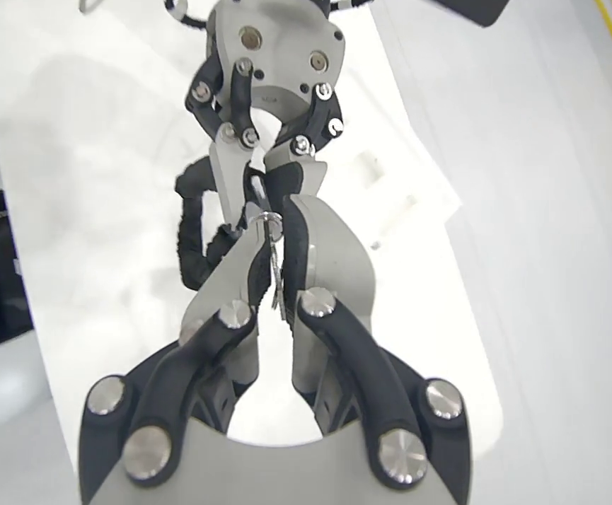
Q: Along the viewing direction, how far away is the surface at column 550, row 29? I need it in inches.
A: It's roughly 73 in from the lens.
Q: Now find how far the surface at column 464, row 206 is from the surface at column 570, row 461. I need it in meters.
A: roughly 1.18 m
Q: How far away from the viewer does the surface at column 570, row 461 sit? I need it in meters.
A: 1.47 m or so.
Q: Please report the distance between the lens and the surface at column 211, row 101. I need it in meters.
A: I'd say 0.17 m.
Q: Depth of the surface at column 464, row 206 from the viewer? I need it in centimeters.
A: I'd say 143 cm.
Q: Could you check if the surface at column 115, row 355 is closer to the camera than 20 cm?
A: No.
